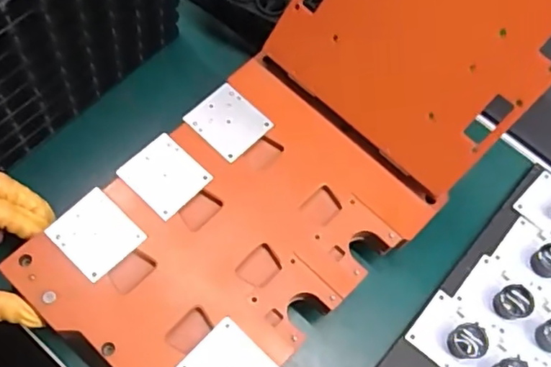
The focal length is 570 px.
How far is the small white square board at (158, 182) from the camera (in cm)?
37.8
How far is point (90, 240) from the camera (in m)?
0.359
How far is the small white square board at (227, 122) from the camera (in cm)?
39.8
